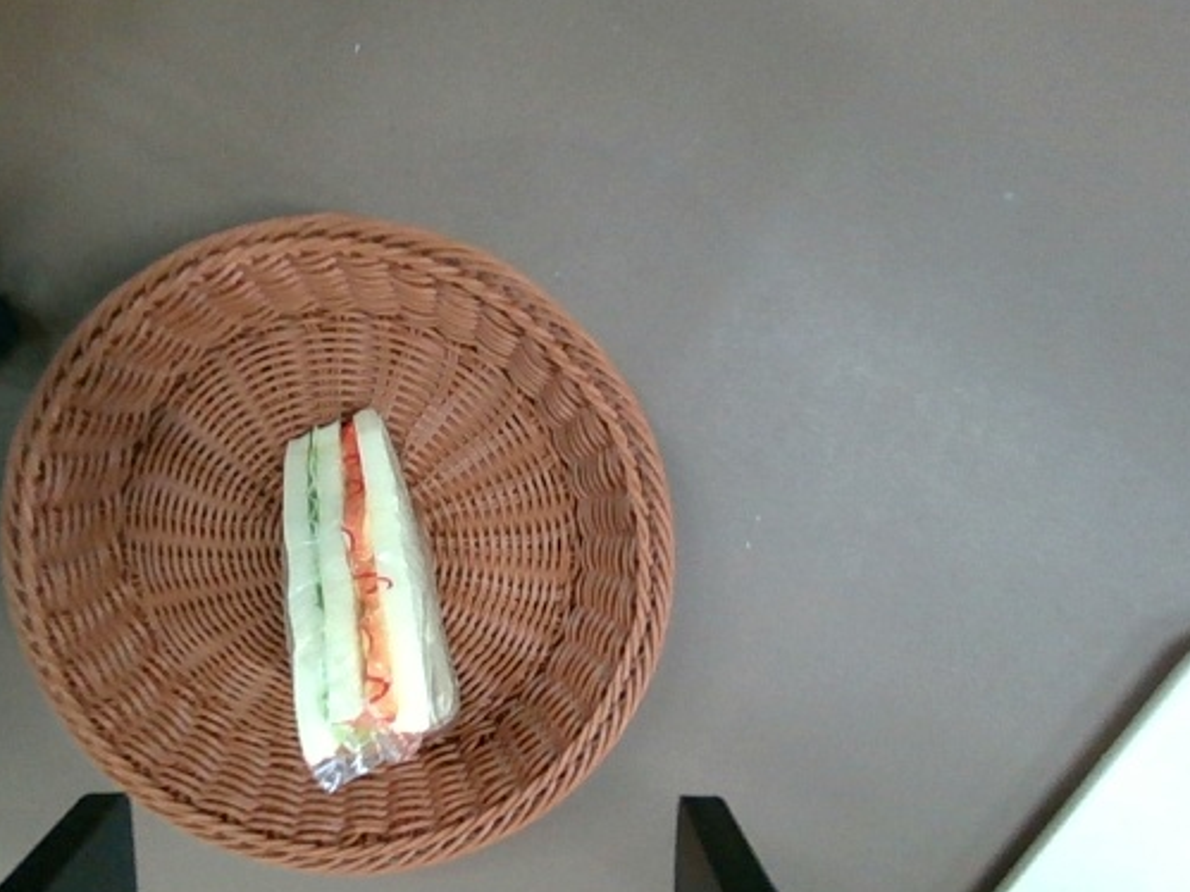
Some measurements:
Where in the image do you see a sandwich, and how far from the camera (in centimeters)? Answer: (361, 597), 35.9 cm
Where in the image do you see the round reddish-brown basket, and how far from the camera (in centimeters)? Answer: (141, 406), 42.2 cm
